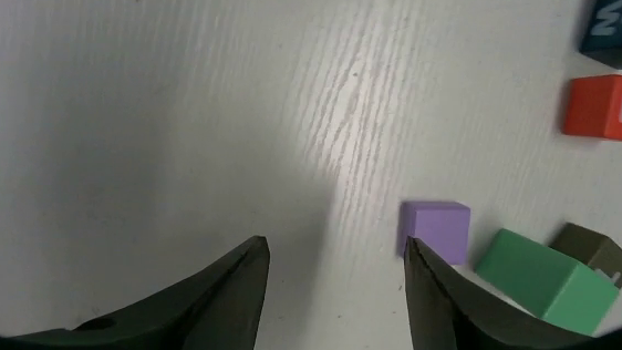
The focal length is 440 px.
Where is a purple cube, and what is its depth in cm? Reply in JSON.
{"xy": [439, 224], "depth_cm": 21.0}
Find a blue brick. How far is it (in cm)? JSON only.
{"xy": [617, 10], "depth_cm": 20.6}
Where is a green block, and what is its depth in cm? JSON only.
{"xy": [543, 279], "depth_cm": 19.0}
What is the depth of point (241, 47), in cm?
18.9
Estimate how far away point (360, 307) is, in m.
0.226
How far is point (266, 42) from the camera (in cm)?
19.0
